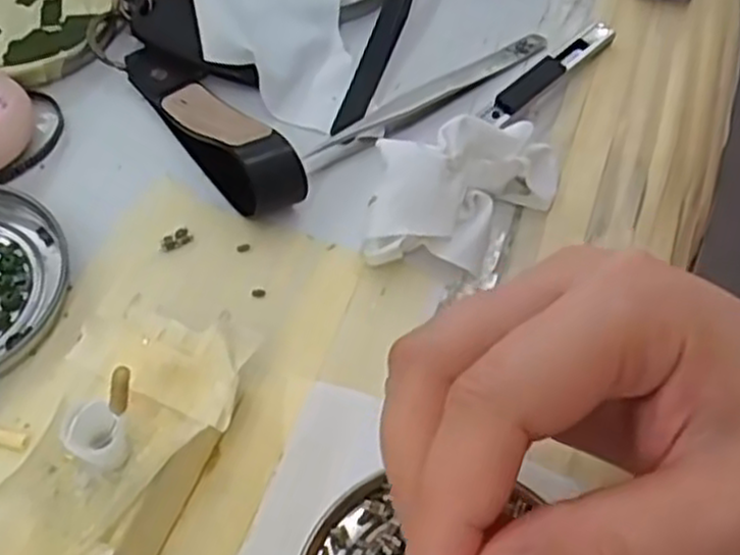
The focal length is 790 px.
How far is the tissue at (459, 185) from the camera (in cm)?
27.8
